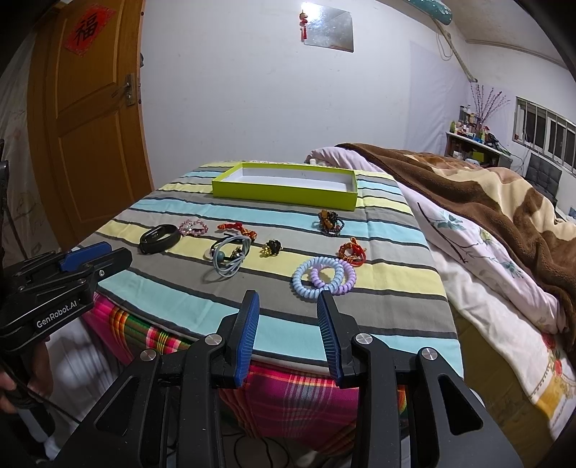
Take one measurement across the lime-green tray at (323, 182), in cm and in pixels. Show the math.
Actual span ≈ 29.9 cm
Opposite edges: (217, 176), (357, 190)
Span in pixels = √((357 - 217)² + (190 - 176)²) = 141 px
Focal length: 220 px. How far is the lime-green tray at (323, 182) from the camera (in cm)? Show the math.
Depth = focal length × actual span / span in pixels = 220 × 29.9 / 141 = 46.7 cm
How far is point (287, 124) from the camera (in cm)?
136.7
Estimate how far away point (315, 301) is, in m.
0.211
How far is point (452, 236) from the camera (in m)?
0.415
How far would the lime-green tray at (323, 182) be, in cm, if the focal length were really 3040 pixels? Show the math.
Depth = focal length × actual span / span in pixels = 3040 × 29.9 / 141 = 644.7 cm
